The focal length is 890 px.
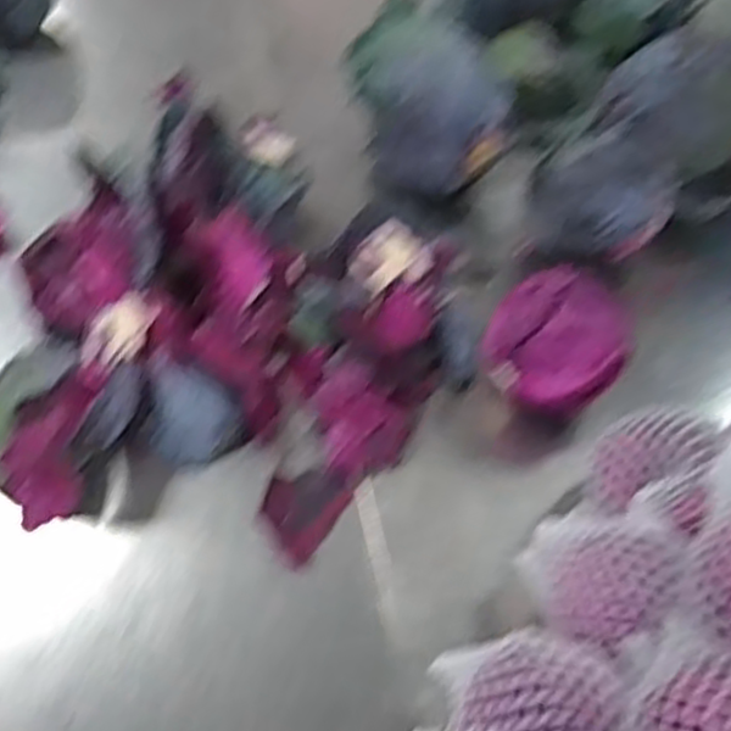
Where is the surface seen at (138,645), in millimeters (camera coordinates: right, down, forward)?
(-173, 213, 657)

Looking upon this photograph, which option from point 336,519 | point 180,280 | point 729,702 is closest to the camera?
point 729,702

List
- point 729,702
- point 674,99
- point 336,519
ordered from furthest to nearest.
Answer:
point 674,99
point 336,519
point 729,702

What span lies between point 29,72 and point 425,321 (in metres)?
0.62

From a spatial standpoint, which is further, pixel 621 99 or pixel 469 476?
pixel 621 99

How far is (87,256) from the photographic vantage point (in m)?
0.81

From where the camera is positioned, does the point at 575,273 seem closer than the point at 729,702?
No

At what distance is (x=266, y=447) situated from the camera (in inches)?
30.34

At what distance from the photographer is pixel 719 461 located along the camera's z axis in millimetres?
637

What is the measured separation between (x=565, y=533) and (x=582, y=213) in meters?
0.33

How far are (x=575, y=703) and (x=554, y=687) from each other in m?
0.02

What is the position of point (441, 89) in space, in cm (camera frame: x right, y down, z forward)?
(7.3, -26.8, 89.5)

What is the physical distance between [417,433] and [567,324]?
0.528 feet

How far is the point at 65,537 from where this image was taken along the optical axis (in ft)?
2.33

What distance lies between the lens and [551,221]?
886 millimetres

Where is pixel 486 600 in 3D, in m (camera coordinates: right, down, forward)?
(0.097, 0.189, 0.709)

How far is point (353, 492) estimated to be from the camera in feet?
2.48

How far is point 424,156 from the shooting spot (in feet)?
3.01

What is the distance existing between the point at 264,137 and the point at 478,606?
57.5 cm

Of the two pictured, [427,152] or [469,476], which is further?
[427,152]

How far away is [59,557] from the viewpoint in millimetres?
701

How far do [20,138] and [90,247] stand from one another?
323 mm

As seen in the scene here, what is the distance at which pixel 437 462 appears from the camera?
2.600 ft
